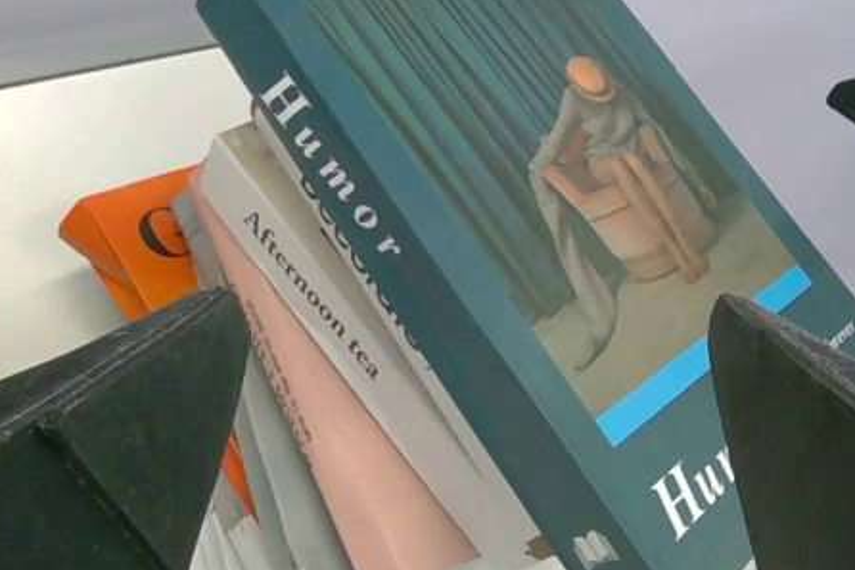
Relative to the gripper, the orange book @ <119, 227> is on the left.
The pink book @ <407, 544> and the large teal book @ <553, 208> differ in distance from the gripper's fingertips, and the closer object is the large teal book.
As seen in the photo, from the white book @ <248, 189> the gripper is off to the right.
Vertical direction of the orange book @ <119, 227> from the pink book @ <407, 544> in the frame: up
